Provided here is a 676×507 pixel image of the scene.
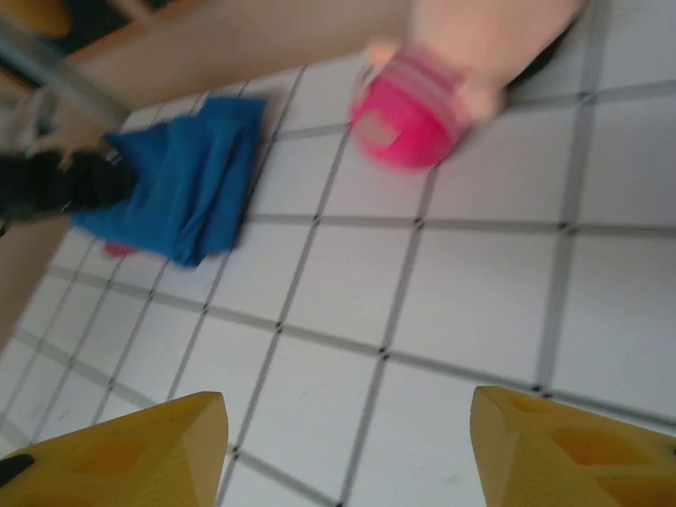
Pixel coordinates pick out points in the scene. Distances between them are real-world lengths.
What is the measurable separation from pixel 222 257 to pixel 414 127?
23.6cm

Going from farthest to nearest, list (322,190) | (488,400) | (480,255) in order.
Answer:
(322,190) > (480,255) > (488,400)

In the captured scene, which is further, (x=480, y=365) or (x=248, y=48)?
(x=248, y=48)

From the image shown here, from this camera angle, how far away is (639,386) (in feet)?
0.671

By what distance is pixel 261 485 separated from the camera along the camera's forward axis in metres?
0.293

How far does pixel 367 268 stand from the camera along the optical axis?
321mm

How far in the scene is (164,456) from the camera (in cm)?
6.5

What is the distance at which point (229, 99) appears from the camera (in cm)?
43.0

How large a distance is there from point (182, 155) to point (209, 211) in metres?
0.066

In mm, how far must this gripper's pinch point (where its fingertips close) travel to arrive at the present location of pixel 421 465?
180

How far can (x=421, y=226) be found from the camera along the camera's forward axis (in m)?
0.310

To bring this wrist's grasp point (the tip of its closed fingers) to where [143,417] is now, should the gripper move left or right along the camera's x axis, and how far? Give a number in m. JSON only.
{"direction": "left", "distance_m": 0.038}

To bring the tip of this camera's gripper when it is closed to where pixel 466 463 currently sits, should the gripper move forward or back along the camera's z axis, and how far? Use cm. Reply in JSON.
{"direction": "forward", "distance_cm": 13.8}

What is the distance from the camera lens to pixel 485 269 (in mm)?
271

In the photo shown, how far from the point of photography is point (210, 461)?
0.278 feet

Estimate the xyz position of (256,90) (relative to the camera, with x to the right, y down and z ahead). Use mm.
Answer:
(-102, -210, 521)

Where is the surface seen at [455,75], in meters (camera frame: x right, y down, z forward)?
(0.077, -0.120, 0.272)

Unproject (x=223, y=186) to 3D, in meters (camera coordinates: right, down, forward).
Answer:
(-0.111, -0.070, 0.405)

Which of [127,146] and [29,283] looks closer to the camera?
[127,146]

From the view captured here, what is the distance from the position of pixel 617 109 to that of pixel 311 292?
0.249 metres

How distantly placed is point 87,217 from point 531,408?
48.4 centimetres

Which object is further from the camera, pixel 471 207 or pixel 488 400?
pixel 471 207

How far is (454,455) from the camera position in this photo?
0.236 metres

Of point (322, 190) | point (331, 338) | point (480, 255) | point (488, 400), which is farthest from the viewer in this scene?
point (322, 190)

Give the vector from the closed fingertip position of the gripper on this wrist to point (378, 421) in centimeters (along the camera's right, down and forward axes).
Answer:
(2.4, 7.1, 17.5)

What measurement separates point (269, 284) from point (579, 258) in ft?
0.786

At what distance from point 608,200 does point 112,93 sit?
0.764 m
